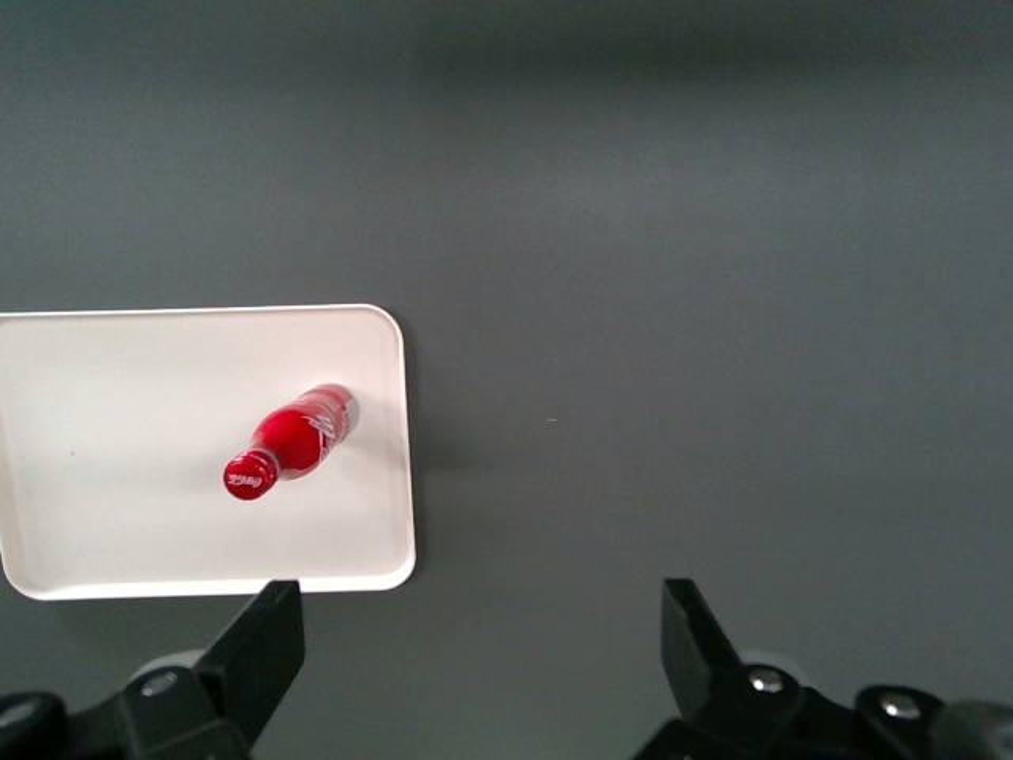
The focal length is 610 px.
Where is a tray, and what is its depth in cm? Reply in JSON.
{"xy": [111, 398], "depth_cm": 54.2}
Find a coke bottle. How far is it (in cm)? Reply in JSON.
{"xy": [287, 448], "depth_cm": 41.5}
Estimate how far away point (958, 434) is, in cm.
57.7
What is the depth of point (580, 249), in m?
0.538
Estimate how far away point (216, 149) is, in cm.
51.3
